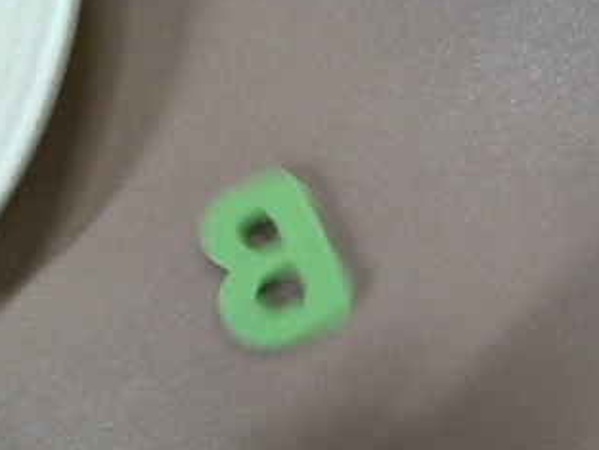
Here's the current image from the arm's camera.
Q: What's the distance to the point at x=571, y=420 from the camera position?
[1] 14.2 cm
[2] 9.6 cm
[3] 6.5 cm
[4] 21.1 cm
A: 1
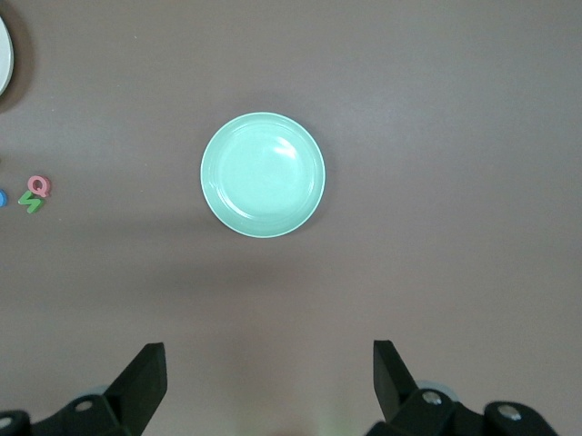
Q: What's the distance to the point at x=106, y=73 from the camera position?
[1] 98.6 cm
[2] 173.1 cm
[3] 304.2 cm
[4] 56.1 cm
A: 4
